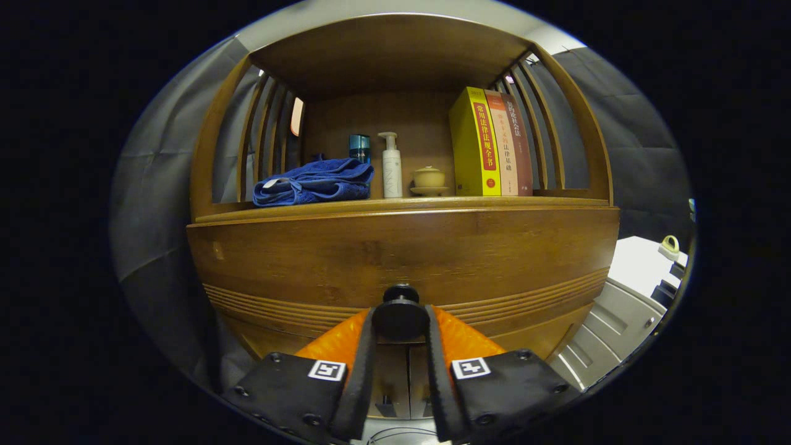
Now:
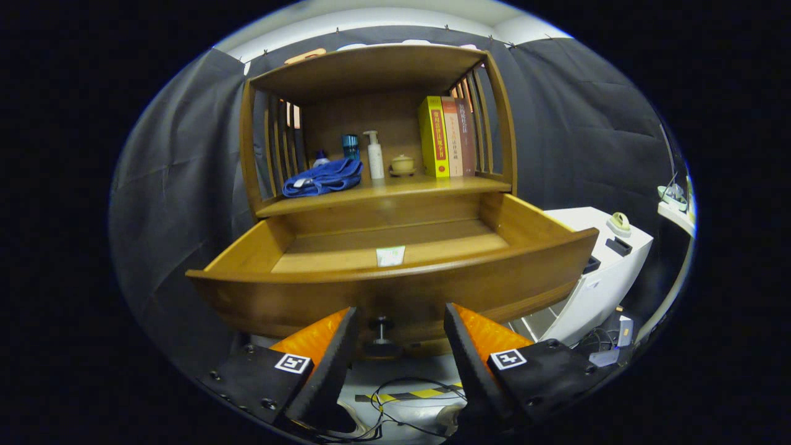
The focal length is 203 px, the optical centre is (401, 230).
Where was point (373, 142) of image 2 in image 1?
[390, 147]
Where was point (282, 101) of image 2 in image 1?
[281, 87]
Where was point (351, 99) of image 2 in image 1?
[368, 98]
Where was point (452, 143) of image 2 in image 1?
[503, 148]
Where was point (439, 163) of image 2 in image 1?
[486, 174]
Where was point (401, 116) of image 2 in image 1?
[428, 120]
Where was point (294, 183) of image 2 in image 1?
[265, 183]
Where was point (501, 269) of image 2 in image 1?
moved
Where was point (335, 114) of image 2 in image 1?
[346, 113]
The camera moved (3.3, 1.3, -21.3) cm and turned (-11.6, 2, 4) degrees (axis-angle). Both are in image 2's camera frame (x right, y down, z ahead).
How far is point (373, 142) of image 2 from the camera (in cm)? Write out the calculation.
Same point in image 1: (390, 147)
Lens distortion: too large to triangulate
Depth by eye ≈ 61.2 cm
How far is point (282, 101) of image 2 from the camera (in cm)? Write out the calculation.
Same point in image 1: (281, 87)
Lens distortion: too large to triangulate
Depth by eye ≈ 44.0 cm
